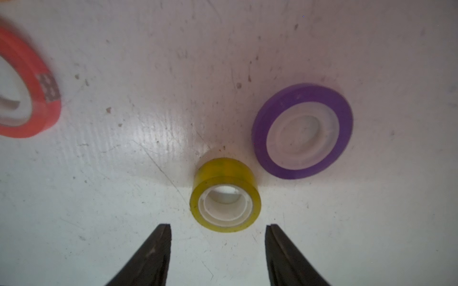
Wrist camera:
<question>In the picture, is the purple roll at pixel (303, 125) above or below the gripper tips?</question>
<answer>above</answer>
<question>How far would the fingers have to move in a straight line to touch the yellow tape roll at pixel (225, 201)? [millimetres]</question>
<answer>roughly 30 millimetres</answer>
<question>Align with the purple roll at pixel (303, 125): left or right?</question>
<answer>right</answer>
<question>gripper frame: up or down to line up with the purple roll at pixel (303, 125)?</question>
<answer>up</answer>
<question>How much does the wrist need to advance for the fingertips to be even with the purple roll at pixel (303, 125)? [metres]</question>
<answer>roughly 0.028 metres</answer>
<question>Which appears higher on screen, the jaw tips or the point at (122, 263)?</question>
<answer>the jaw tips</answer>
